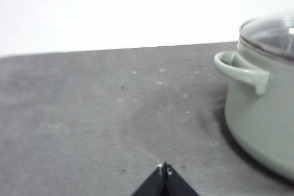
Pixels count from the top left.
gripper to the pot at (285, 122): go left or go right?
right
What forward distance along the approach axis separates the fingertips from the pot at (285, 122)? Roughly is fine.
0.11m
